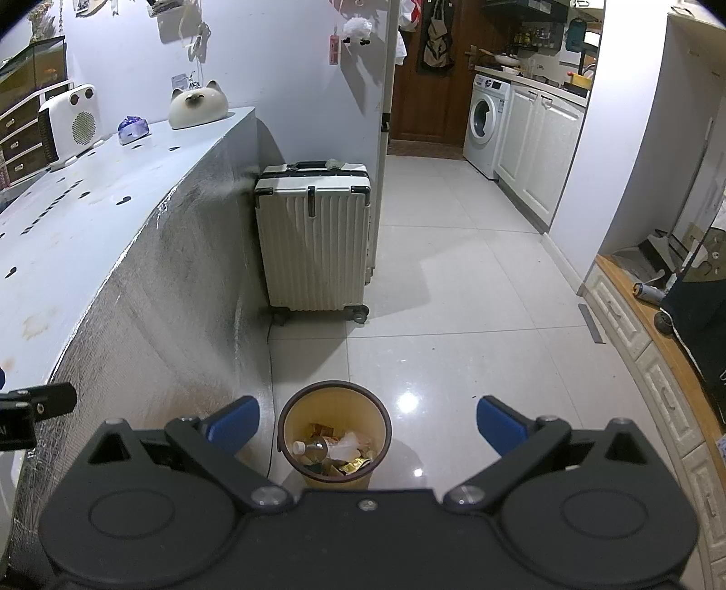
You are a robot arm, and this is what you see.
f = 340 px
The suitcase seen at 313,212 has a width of 34.1 centimetres.
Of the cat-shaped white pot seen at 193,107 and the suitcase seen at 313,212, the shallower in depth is the cat-shaped white pot.
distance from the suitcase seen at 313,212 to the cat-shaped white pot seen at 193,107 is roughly 48.1 centimetres
